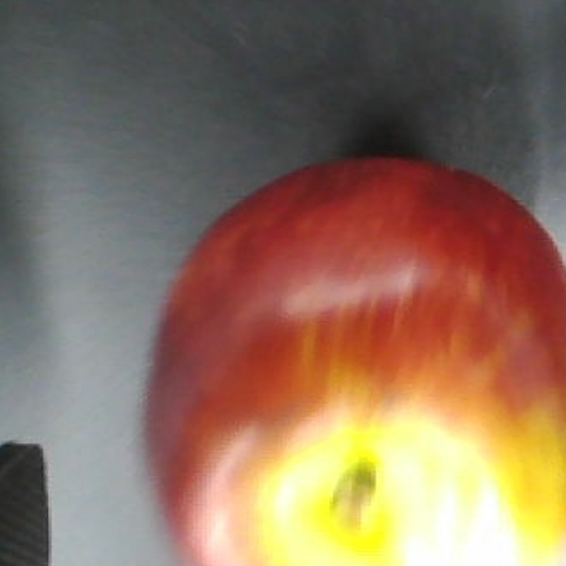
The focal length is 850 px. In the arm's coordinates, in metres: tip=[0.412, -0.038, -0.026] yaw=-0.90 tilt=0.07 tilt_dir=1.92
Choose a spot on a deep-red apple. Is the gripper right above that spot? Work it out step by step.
Deep-red apple: at (375, 397)
Where the gripper would land: (355, 511)
Gap right in the image ≈ 0.001 m
Gap up in the image ≈ 0.019 m
Image right, in the arm's axes = (cos(yaw), sin(yaw)) = (cos(-0.90), sin(-0.90)) = (0.622, -0.783)
Image up, in the arm's axes = (-sin(yaw), cos(yaw)) = (0.783, 0.622)
Move = gap right × image right + gap up × image up = 0.001 × (0.622, -0.783) + 0.019 × (0.783, 0.622) = (0.015, 0.011) m
Goal = tip + move = (0.412, -0.038) + (0.015, 0.011) = (0.427, -0.027) m
Distance to move = √(0.015² + 0.011²) = 0.019 m
Lined up (within 0.02 m)? 0.019 < 0.02, so yes
